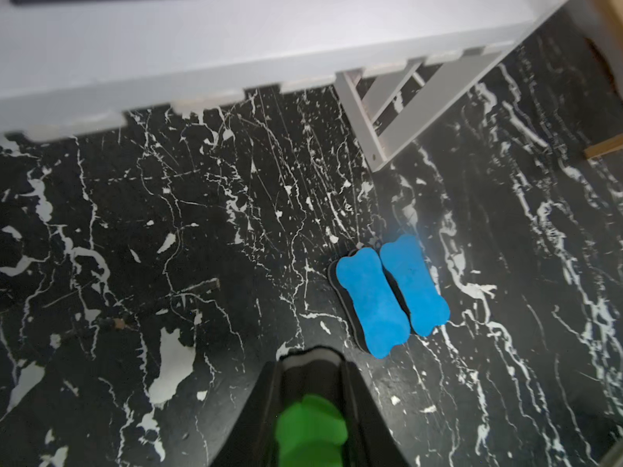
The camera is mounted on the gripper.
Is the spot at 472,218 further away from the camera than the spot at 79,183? yes
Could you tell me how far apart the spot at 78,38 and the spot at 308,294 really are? about 17.2 cm
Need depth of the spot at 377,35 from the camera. about 7.7 cm
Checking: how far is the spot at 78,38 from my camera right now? about 5.3 cm
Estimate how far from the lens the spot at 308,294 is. about 19.8 cm
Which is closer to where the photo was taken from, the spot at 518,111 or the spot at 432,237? the spot at 432,237
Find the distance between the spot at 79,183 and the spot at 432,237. about 27.5 cm
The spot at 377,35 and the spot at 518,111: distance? about 33.8 cm
